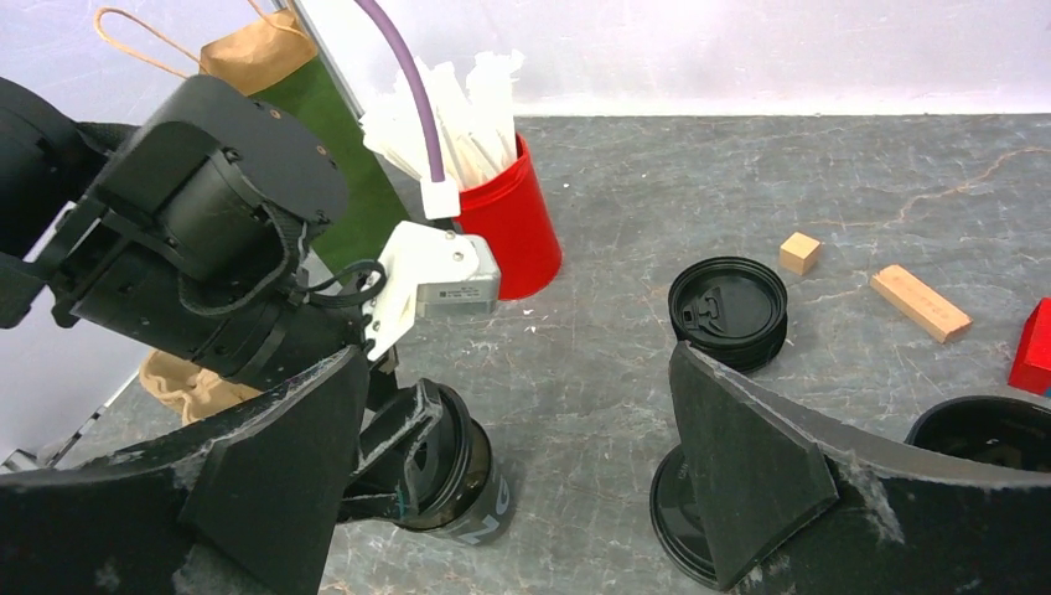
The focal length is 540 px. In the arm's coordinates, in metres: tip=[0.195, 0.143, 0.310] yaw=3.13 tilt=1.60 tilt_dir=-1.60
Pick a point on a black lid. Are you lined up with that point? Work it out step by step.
Black lid: at (728, 296)
Spot straight below the gripper: below the image
Offset right in the image ≈ 0.104 m
Offset up in the image ≈ 0.211 m
Image right, in the arm's axes = (cos(yaw), sin(yaw)) = (cos(3.13), sin(3.13)) = (-1.000, 0.012)
Image up, in the arm's axes = (-sin(yaw), cos(yaw)) = (-0.012, -1.000)
Move = offset right × image right + offset up × image up = 0.104 × (-1.000, 0.012) + 0.211 × (-0.012, -1.000) = (-0.107, -0.210) m
Goal = tip + move = (0.195, 0.143) + (-0.107, -0.210) = (0.088, -0.067) m
Length of the move = √((-0.107)² + (-0.210)²) = 0.236 m
Lined up (within 0.02 m)? 0.236 ≥ 0.02, so no
